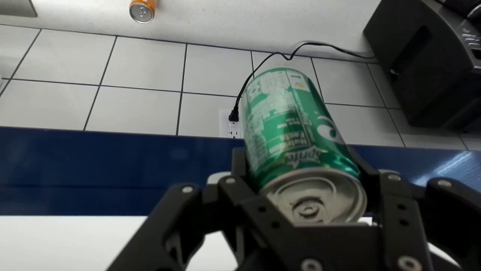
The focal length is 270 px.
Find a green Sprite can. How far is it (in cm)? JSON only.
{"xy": [304, 172], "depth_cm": 12.3}
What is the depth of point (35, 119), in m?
0.61
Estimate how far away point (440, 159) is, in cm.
28.5
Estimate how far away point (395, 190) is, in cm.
10.9
